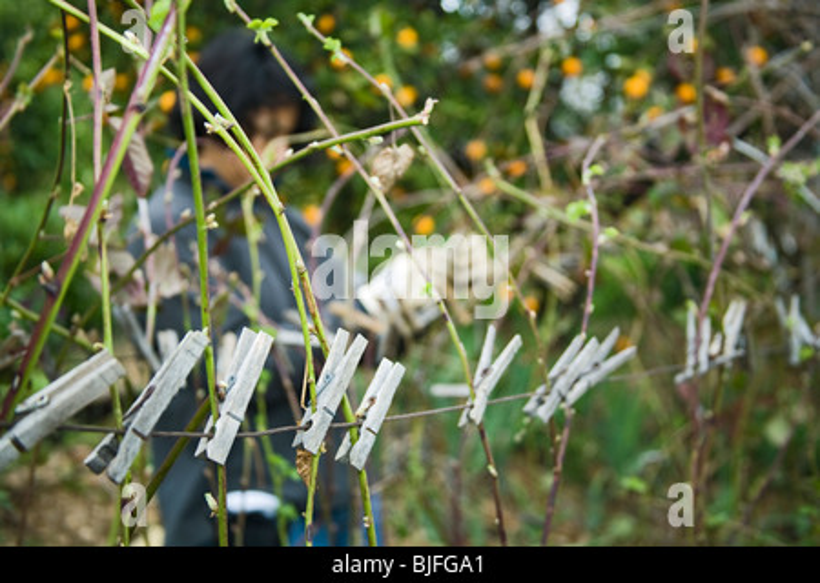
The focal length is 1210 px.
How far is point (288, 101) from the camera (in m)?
2.06
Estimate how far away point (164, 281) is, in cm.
160.3
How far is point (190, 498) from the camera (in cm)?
189.1
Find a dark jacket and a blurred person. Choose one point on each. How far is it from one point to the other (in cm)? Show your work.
Dark jacket: at (225, 321), depth ≈ 183.3 cm
Blurred person: at (232, 255), depth ≈ 198.9 cm
Difference in the image plane ≈ 10.4 cm
Depth difference = 198.9 - 183.3 = 15.6 cm
Total distance = √(difference in the image plane² + depth difference²) = √(10.4² + 15.6²) = 18.7 cm
